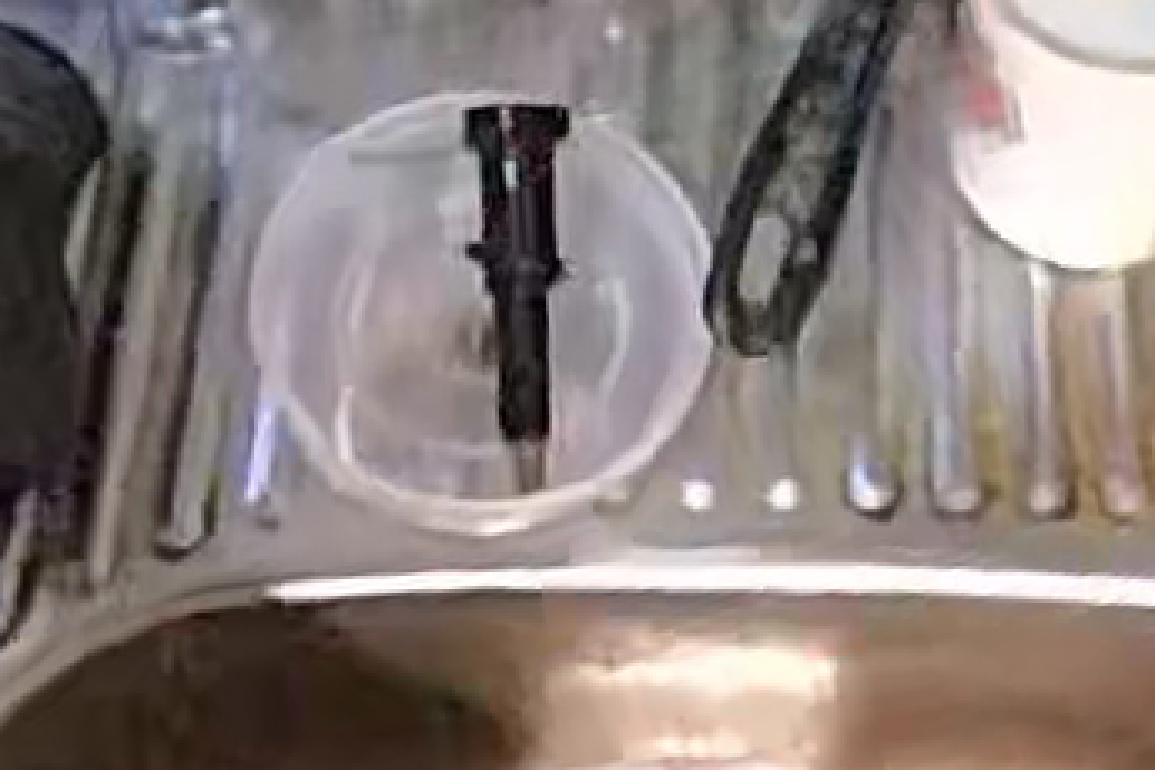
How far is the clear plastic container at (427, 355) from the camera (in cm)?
61.6
